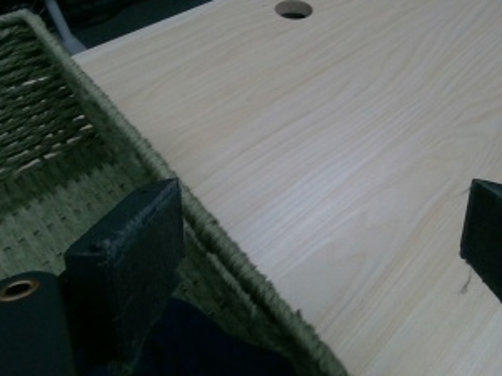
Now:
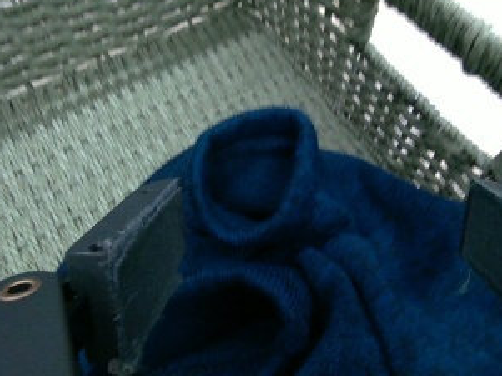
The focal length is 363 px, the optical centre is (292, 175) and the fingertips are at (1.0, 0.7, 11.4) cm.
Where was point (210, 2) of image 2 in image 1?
[62, 139]
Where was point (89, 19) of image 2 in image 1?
out of view
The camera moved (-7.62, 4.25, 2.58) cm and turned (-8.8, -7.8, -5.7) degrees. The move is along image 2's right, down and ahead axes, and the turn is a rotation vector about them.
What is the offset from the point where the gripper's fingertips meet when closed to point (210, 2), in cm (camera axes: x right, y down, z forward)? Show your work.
Match in image 1: (62, 139)
Lens distortion: small
Without the rotation = (62, 139) rotated by (8.8, 7.8, 5.7) degrees = (127, 66)
Parallax in x = 127 - 210 = -83 px
Pixels from centre = 127 - 292 = -165 px
Depth = (focal length · move right - pixels from centre · move ahead) / parallax = (363 · (-7.62) - (-165) · 2.58) / (-83) = (-2766.06 - (-425.7)) / (-83) = -2340.36 / (-83) = 28.2 cm
Right of the camera = (x - centre x) · depth / focal length = (210 - 292) · 28.2 / 363 = -6.4 cm
Down from the camera = (y - centre y) · depth / focal length = (2 - 175) · 28.2 / 363 = -13.4 cm
From the fingertips = (right, down, depth) - fingertips = (-6.4, -13.4, 28.2) - (1.0, 0.7, 11.4) = (-7.4, -14.1, 16.8) cm
Would the fingertips close on that exact spot? no
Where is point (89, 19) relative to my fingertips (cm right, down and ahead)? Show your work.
Match in image 1: out of view, so can't triangulate
Depth by eye ≈ 24.2 cm
Right of the camera ≈ -13.7 cm
Down from the camera ≈ -10.5 cm
From the fingertips = (right, down, depth) - fingertips = (-13.7, -10.5, 24.2) - (1.0, 0.7, 11.4) = (-14.7, -11.2, 12.8) cm
Would the fingertips close on that exact spot? no
